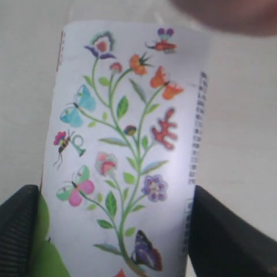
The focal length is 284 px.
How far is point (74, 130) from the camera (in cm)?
9.2
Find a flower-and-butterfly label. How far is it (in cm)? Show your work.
Pixel: (126, 145)
Endpoints: (45, 144), (196, 162)
Apparent size = √((196 - 45)² + (162 - 144)²) = 152 px
Real size ≈ 5.1 cm
Distance = focal length × real size / apparent size = 284 × 5.1 / 152 = 9.5 cm
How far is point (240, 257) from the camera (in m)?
0.074
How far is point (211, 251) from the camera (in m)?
0.089
